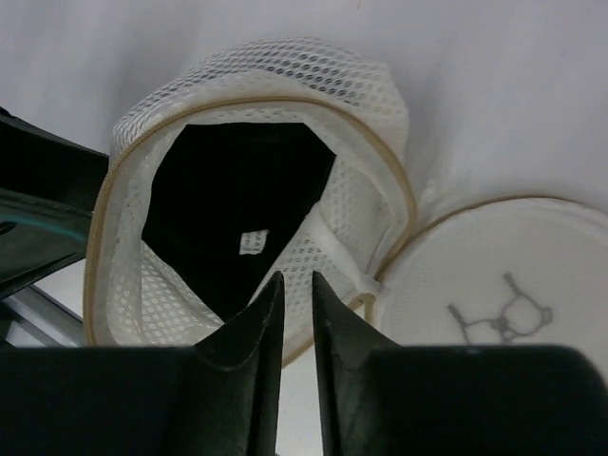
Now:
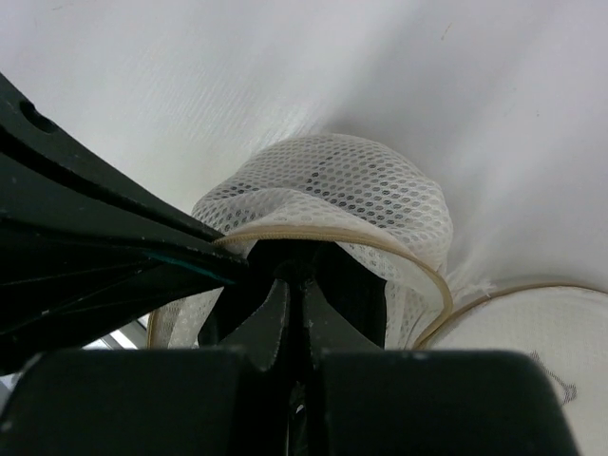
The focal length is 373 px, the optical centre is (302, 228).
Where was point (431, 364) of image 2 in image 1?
on the gripper
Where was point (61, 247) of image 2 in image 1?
moved
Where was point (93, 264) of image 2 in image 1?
moved
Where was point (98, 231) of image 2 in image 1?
moved
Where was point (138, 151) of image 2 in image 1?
hidden
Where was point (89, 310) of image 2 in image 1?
moved
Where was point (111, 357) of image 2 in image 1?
on the gripper
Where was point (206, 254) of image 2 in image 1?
moved
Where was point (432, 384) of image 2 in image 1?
on the gripper
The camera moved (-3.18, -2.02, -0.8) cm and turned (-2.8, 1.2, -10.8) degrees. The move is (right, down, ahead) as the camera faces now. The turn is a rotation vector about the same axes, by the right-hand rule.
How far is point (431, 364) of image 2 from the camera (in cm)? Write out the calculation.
Same point in image 1: it moves with the camera, so can't triangulate
Depth ≈ 3.4 cm
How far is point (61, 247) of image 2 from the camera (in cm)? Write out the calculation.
Same point in image 1: it moved, so can't triangulate
Depth ≈ 9.3 cm
